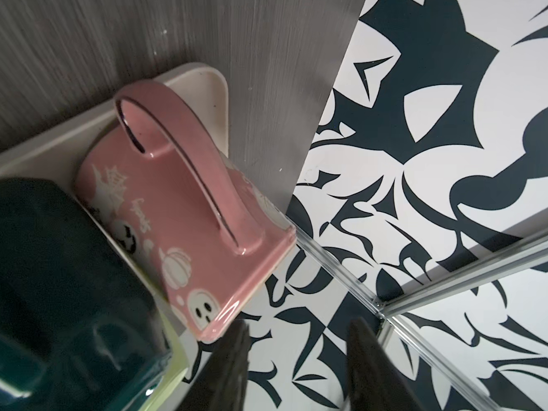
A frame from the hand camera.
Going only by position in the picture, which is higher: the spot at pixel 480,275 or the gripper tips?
the spot at pixel 480,275

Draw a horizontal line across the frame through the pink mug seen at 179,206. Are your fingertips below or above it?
below

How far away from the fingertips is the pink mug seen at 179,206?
roughly 0.089 m

